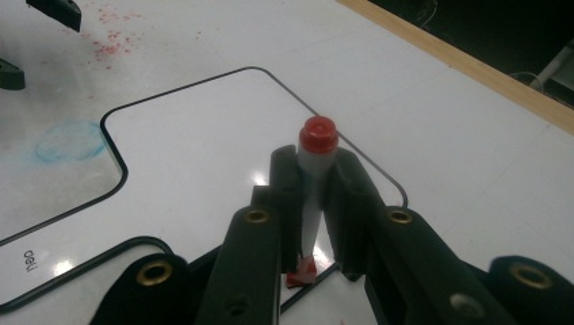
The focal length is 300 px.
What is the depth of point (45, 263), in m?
0.161
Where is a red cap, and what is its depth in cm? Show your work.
Pixel: (317, 134)
Opposite edges: (299, 134), (337, 134)
Size in pixels = 337 − 299 = 38 px
Actual size ≈ 1.1 cm
Distance = focal length × actual size ÷ size in pixels = 300 × 1.1 ÷ 38 = 8.7 cm
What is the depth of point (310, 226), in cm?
10.5
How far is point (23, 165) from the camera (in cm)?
20.2
